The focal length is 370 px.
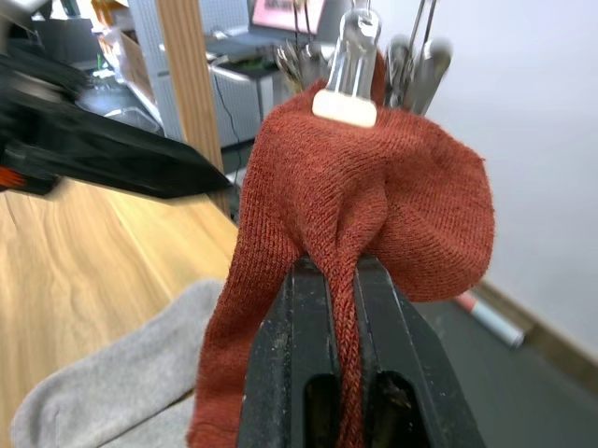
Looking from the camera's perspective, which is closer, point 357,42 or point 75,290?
point 357,42

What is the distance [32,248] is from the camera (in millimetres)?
424

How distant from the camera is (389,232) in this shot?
0.102 metres

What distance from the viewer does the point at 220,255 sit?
418 mm

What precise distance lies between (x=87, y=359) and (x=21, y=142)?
0.231m

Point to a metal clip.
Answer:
(352, 64)

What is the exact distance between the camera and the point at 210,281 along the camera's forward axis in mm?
356

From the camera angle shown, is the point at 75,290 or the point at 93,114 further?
the point at 75,290

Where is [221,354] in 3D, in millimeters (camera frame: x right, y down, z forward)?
(-24, 40, 112)

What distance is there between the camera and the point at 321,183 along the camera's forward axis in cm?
8.8

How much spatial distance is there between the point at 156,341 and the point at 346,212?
28.1cm

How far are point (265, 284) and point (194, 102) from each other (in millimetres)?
441

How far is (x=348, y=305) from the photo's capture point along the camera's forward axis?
73 mm

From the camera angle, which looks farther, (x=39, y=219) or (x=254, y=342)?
(x=39, y=219)

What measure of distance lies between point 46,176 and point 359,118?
11.7cm

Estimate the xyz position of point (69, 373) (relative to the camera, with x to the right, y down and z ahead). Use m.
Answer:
(-0.180, 0.117, 0.283)

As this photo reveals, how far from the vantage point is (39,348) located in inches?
12.74

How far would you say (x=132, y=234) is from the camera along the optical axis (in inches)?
17.48
